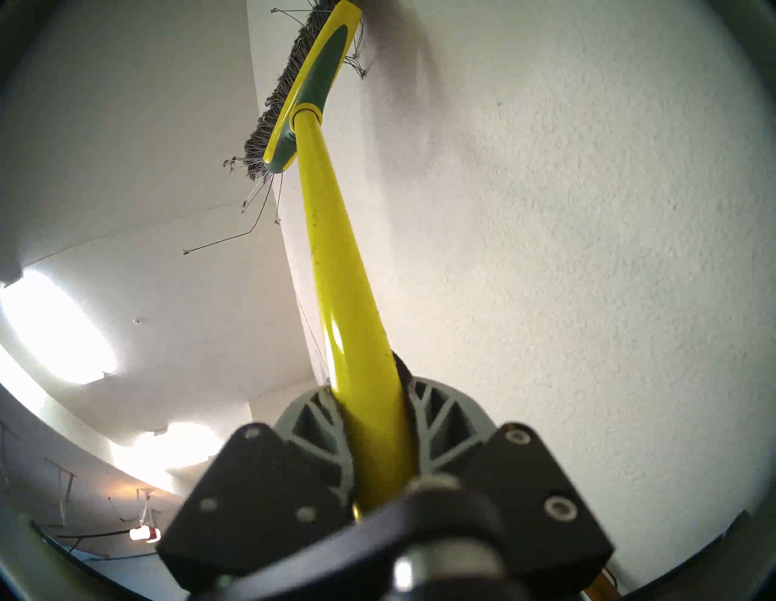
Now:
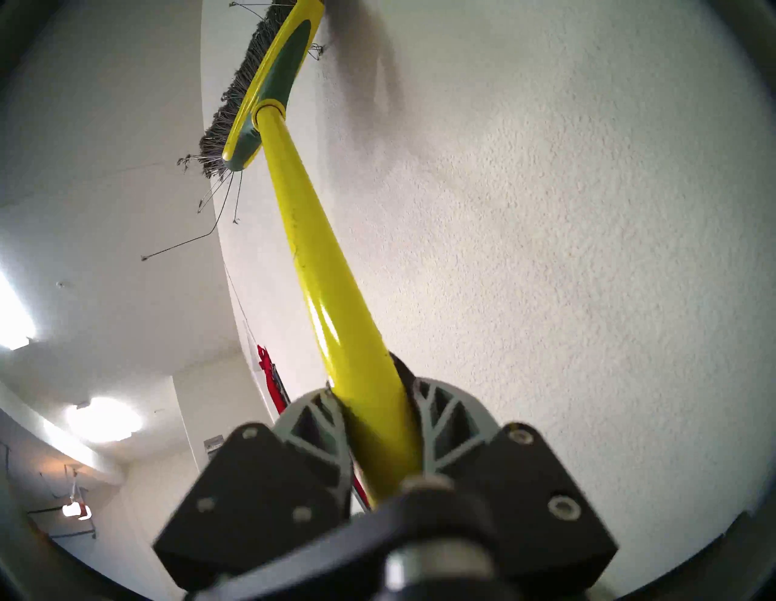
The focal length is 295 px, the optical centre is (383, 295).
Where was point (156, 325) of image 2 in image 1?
[231, 354]
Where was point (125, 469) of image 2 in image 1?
hidden
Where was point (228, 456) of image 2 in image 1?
on the gripper
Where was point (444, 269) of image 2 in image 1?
[593, 334]
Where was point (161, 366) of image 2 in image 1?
[236, 392]
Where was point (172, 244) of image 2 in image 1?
[244, 278]
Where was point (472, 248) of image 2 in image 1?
[641, 311]
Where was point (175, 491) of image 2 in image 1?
hidden
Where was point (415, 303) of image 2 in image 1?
[542, 368]
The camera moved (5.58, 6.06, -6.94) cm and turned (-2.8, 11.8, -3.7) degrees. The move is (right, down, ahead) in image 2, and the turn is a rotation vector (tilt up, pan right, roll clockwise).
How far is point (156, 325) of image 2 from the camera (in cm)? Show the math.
In image 1: (231, 354)
Lens distortion: too large to triangulate
Depth ≈ 268.3 cm
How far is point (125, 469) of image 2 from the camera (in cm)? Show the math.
In image 1: hidden, so can't triangulate
Depth ≈ 395.8 cm
